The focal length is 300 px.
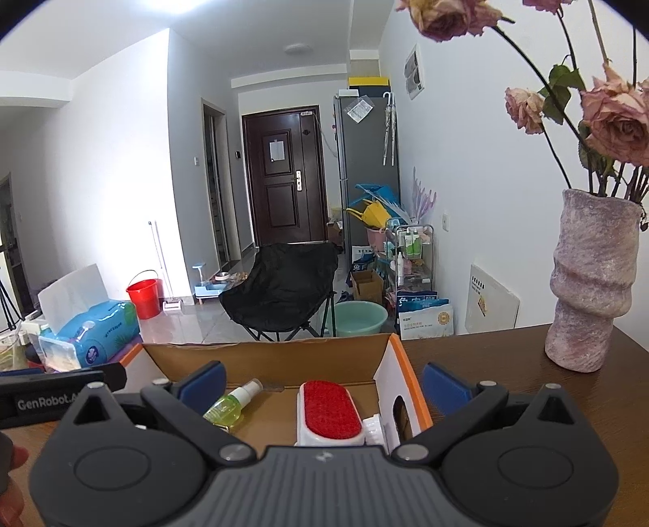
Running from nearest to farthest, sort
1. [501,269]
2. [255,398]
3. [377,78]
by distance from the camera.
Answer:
[255,398] → [501,269] → [377,78]

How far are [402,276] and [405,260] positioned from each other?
11.0 cm

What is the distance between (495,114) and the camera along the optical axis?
854mm

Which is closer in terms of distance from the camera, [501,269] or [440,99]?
[501,269]

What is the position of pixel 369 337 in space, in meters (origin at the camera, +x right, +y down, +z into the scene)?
(0.049, 0.050, 0.336)

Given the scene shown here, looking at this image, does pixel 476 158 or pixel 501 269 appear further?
pixel 476 158

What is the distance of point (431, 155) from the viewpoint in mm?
1662

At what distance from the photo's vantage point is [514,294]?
3.048ft

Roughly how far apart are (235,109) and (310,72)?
4.066ft

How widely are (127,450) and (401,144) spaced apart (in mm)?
2793

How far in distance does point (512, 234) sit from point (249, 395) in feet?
3.31

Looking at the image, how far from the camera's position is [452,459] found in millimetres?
51

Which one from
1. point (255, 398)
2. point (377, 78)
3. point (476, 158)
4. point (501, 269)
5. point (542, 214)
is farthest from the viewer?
point (377, 78)

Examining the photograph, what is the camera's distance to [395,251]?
1814 millimetres

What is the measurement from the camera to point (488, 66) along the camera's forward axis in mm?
777

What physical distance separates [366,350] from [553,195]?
2.480ft

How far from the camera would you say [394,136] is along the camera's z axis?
2480 millimetres

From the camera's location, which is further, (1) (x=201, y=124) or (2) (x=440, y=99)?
(1) (x=201, y=124)

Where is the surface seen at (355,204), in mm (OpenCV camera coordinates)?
(265, -782, 2596)

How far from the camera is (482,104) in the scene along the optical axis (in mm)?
924

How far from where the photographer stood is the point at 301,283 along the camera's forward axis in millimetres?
1574

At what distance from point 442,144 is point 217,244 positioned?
2724mm

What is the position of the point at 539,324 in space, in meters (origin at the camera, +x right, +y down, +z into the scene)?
(0.668, 0.098, 0.771)
